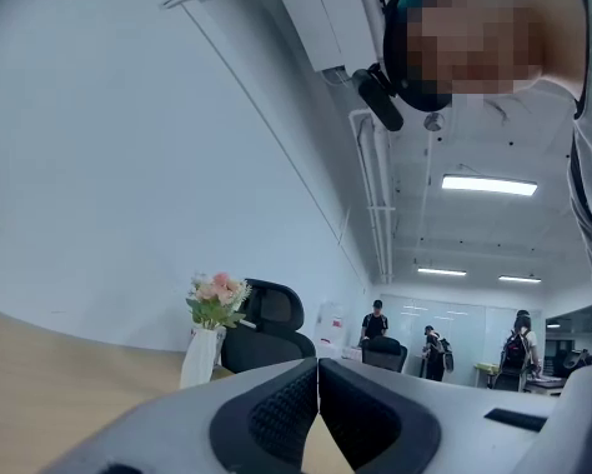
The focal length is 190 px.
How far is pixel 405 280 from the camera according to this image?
4.773 metres

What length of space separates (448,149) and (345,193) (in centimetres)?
168.1

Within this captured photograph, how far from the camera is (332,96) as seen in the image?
1.860 metres

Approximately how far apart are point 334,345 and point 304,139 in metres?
2.041

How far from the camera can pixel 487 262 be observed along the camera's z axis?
3.740 meters

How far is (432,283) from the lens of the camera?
4384mm

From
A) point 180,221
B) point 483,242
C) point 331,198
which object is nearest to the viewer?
point 180,221

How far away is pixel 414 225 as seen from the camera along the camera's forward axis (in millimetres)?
3957

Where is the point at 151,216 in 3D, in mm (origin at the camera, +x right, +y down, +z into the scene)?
(-553, -91, 648)

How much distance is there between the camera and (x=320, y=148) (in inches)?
75.71

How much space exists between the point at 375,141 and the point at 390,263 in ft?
9.918

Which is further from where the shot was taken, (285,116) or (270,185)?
(285,116)

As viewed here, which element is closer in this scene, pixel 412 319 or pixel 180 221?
pixel 180 221

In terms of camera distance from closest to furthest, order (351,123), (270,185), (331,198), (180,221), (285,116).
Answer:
(180,221), (270,185), (285,116), (351,123), (331,198)

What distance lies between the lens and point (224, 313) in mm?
423

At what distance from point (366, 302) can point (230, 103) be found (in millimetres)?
4741

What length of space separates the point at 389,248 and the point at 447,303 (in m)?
2.874

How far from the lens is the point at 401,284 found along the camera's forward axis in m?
4.768

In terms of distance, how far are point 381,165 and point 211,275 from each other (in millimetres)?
1913

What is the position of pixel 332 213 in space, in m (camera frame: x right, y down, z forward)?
(0.442, -0.294, 2.263)

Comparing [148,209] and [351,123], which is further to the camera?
[351,123]

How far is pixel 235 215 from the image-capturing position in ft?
3.336

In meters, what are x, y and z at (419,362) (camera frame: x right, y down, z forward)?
(3.152, 3.165, 3.562)
